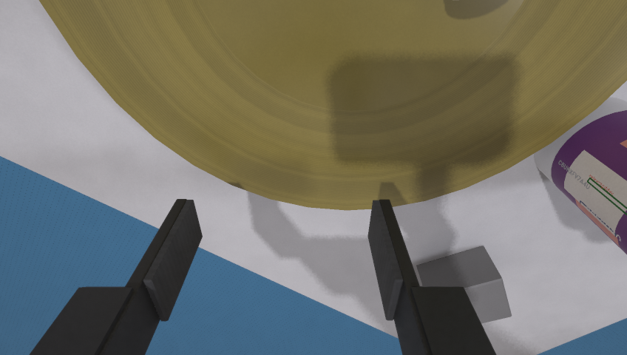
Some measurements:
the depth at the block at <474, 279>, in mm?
189 mm
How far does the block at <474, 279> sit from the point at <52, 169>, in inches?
9.9 in
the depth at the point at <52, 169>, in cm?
17.3 cm
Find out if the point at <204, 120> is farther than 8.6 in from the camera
no
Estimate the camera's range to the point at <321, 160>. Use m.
0.153 m
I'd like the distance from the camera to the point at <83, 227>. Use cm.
151.4 cm
